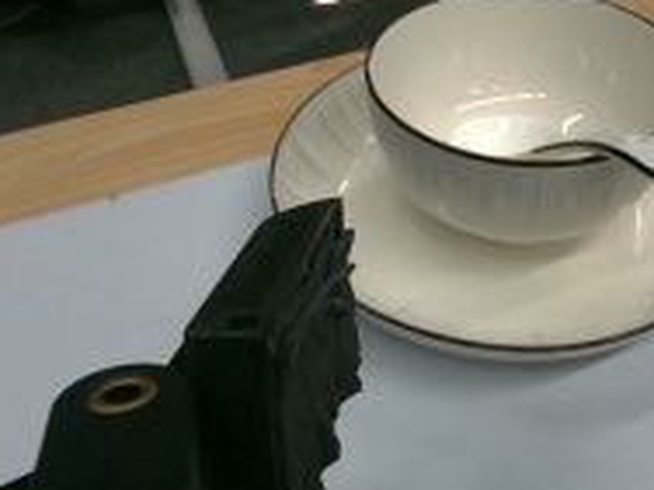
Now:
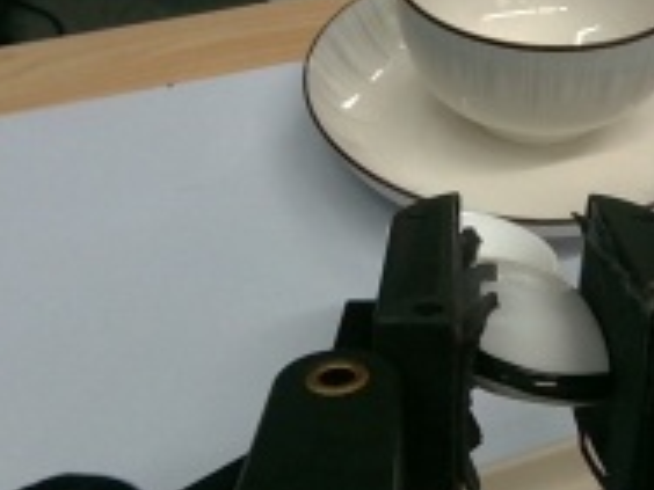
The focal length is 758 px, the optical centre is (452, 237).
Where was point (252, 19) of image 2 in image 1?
[192, 108]
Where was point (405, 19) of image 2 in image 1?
[380, 124]
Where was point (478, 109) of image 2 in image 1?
[469, 221]
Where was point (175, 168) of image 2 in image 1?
[131, 298]
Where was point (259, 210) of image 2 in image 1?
hidden
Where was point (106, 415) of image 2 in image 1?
out of view
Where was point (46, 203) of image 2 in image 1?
out of view
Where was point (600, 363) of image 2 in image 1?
on the gripper
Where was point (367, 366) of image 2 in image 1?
on the gripper
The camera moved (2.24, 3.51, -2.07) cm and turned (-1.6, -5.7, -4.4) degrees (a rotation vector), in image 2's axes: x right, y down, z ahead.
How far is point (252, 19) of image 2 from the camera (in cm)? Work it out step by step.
Match in image 1: (192, 108)
Lens distortion: small
Without the rotation = (192, 108) rotated by (1.6, 5.7, 4.4) degrees = (284, 74)
Shift in y = 74 − 19 = 55 px
Pixels from centre = 74 − 237 = -163 px
Depth = (focal length × move down − pixels from centre × move ahead) ÷ shift = (758 × 3.51 − (-163) × (-2.07)) ÷ 55 = (2660.58 − 337.41) ÷ 55 = 2323.17 ÷ 55 = 42.2 cm
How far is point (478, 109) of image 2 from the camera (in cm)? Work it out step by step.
Match in image 1: (469, 221)
Lens distortion: small
Without the rotation = (469, 221) rotated by (1.6, 5.7, 4.4) degrees = (547, 204)
Shift in y = 204 − 109 = 95 px
Pixels from centre = 204 − 237 = -33 px
Depth = (focal length × move down − pixels from centre × move ahead) ÷ shift = (758 × 3.51 − (-33) × (-2.07)) ÷ 95 = (2660.58 − 68.31) ÷ 95 = 2592.27 ÷ 95 = 27.3 cm
